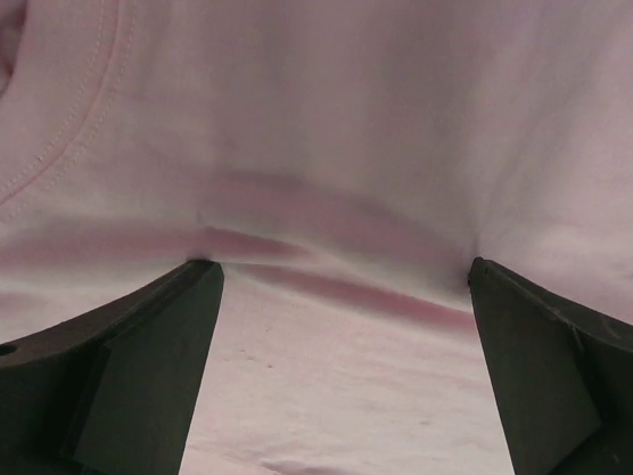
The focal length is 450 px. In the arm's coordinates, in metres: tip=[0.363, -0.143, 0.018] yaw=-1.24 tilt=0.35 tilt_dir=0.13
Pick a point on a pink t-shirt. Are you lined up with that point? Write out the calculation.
Pink t-shirt: pixel (337, 117)
Where the gripper would land: (344, 262)
Error right in the image: about -0.003 m
Error up in the image: about 0.051 m
Image right, in the arm's axes = (cos(yaw), sin(yaw)) = (cos(-1.24), sin(-1.24)) = (0.325, -0.946)
Image up, in the arm's axes = (-sin(yaw), cos(yaw)) = (0.946, 0.325)
Move = error right * image right + error up * image up = -0.003 * (0.325, -0.946) + 0.051 * (0.946, 0.325) = (0.047, 0.019) m
New position = tip + move = (0.363, -0.143) + (0.047, 0.019) = (0.410, -0.124) m
Length of the move = sqrt(0.047^2 + 0.019^2) = 0.051 m
Lined up (within 0.02 m)? 0.051 >= 0.02, so no
